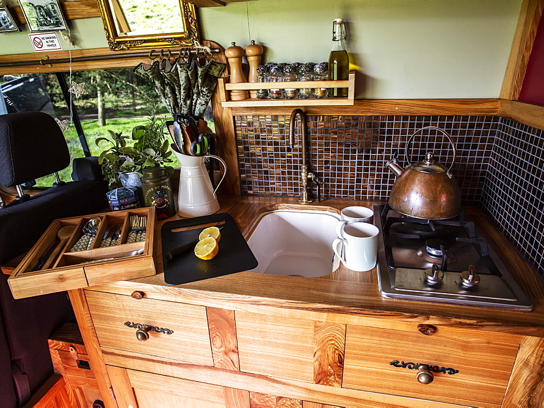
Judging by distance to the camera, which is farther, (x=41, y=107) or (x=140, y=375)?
(x=41, y=107)

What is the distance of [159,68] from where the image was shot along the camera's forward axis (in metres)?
1.49

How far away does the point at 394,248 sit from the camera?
114cm

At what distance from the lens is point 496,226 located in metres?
1.25

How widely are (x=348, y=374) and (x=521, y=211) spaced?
2.50ft

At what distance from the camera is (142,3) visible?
1.46 metres

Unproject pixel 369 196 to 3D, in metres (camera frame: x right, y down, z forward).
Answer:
(0.44, -0.03, 1.53)

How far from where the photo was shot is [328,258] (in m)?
1.52

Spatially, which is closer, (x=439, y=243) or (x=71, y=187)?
(x=439, y=243)

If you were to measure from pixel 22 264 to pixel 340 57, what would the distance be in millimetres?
1316

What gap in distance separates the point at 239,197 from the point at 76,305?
791 millimetres

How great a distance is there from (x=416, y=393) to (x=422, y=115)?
3.29 feet

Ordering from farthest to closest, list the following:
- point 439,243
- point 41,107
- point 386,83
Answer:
point 41,107 > point 386,83 > point 439,243

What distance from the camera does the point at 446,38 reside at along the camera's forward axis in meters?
1.26

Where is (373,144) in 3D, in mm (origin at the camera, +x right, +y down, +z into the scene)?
(435, -253, 1434)

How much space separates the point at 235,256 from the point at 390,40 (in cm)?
101

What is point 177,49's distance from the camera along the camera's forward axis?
1.48 m

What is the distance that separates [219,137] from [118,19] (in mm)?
651

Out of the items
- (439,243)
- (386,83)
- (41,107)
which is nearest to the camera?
(439,243)

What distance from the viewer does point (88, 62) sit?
1.62 metres

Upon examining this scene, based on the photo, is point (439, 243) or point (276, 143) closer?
point (439, 243)

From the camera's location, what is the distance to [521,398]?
90 centimetres

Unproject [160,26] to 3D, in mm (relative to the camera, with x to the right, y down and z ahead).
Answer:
(-478, -760, 1474)
